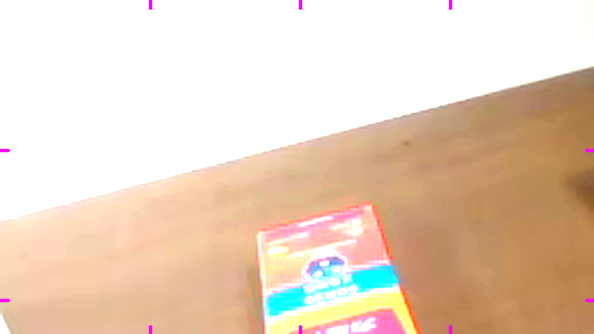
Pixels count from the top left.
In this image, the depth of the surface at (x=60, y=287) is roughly 20.7 inches.
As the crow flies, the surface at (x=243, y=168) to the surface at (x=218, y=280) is 6.6 inches.
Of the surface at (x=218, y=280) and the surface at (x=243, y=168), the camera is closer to the surface at (x=218, y=280).
